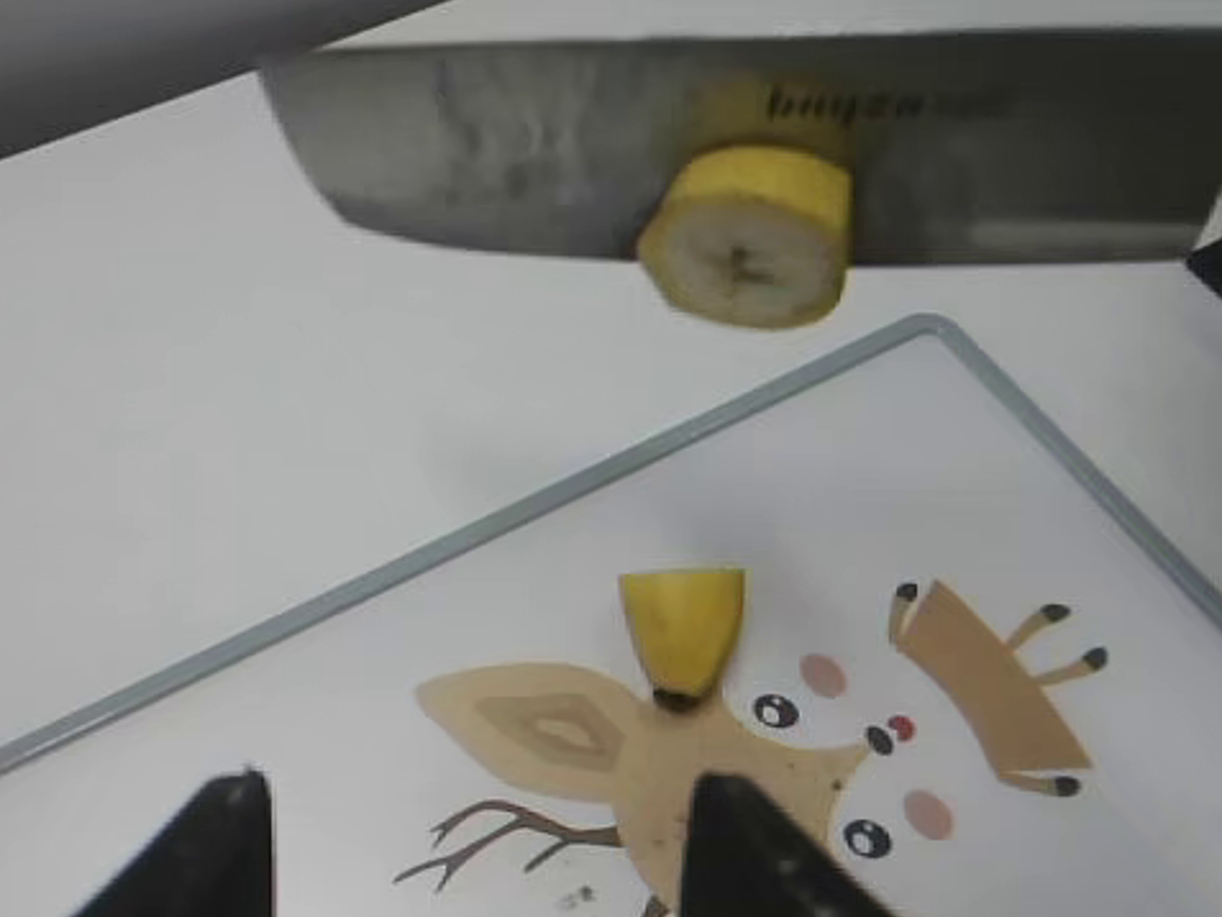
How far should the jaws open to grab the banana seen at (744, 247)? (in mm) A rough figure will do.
approx. 38 millimeters

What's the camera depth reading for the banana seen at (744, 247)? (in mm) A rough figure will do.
approx. 240 millimeters

